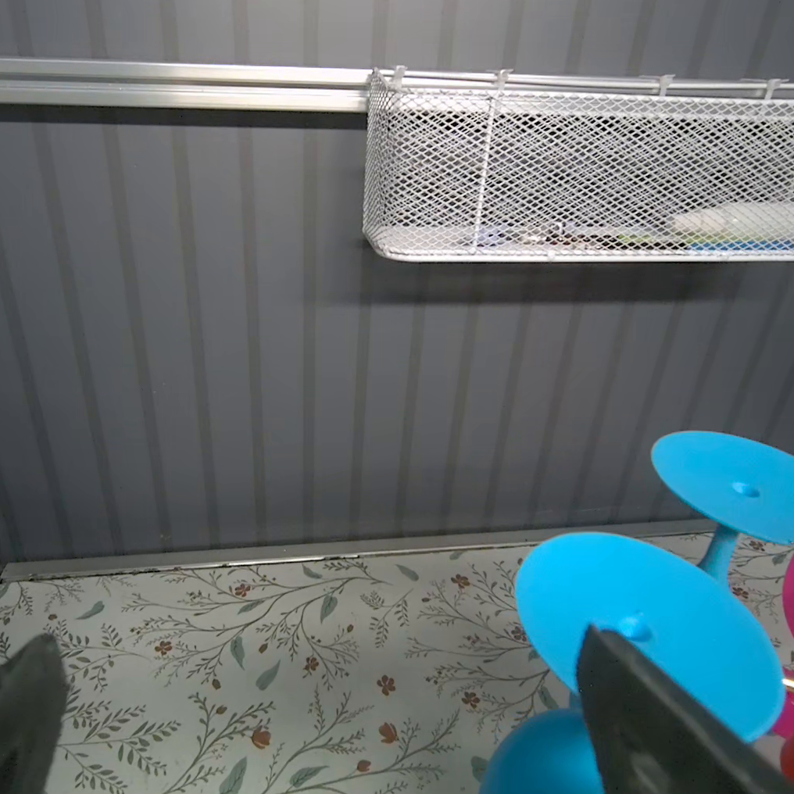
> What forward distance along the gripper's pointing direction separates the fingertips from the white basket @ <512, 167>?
0.319 m
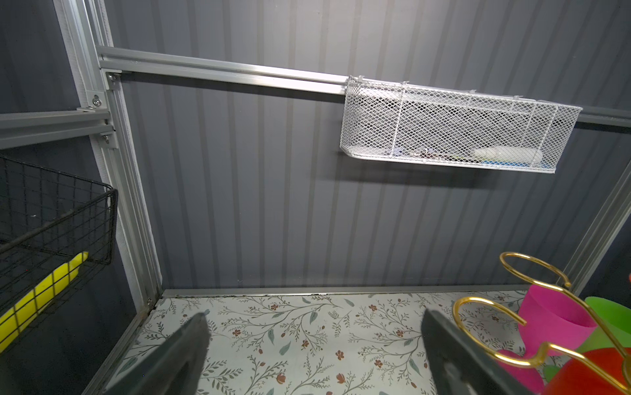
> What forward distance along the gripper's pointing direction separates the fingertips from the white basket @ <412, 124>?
0.312 m
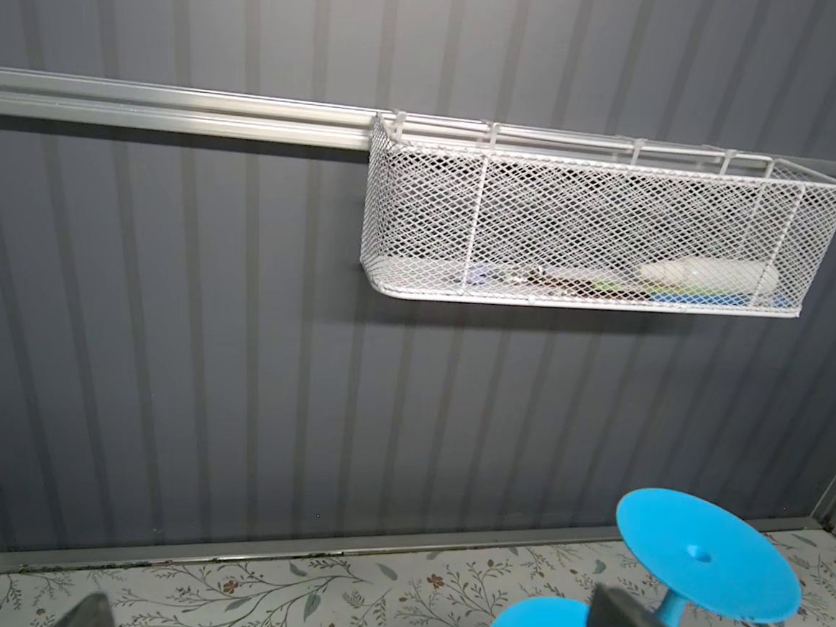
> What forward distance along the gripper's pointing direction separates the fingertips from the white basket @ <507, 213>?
0.302 m
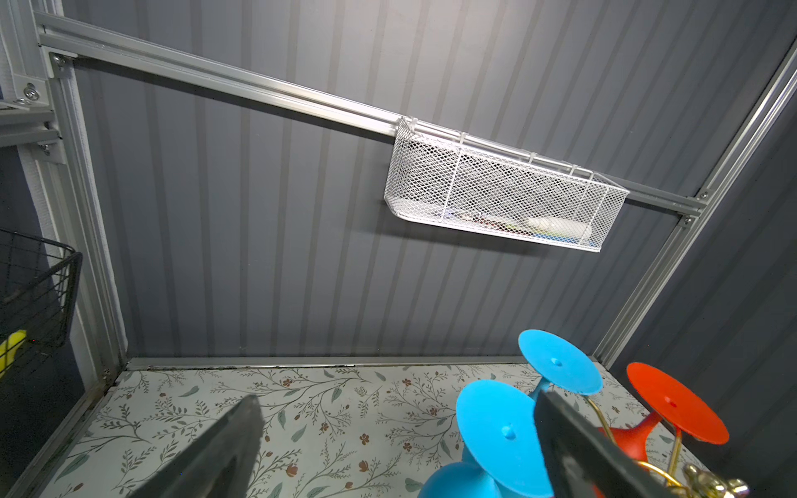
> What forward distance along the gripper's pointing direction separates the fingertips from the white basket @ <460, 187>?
0.315 m
